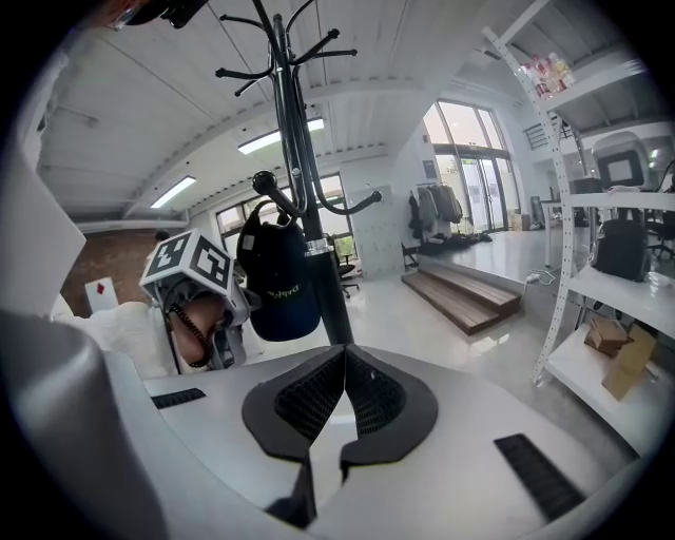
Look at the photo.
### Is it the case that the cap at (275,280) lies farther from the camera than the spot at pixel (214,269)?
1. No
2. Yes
2

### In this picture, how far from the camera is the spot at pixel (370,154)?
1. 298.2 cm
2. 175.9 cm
1

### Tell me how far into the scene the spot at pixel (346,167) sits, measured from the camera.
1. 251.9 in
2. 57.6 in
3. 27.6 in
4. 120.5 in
4

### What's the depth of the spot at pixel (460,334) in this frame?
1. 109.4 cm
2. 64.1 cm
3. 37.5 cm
1

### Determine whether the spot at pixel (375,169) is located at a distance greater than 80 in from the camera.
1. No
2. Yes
2

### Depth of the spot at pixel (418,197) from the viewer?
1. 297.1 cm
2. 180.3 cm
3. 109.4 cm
1

